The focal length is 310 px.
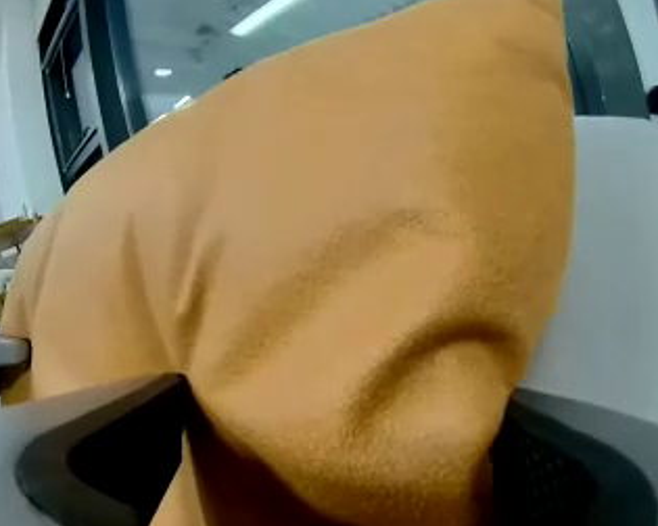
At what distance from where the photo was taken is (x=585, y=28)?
1.103 feet

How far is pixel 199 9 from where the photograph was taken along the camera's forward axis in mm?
2767

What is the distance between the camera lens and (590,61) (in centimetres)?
37.3

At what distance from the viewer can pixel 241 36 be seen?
3.594 metres

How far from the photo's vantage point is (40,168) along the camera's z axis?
1.574m
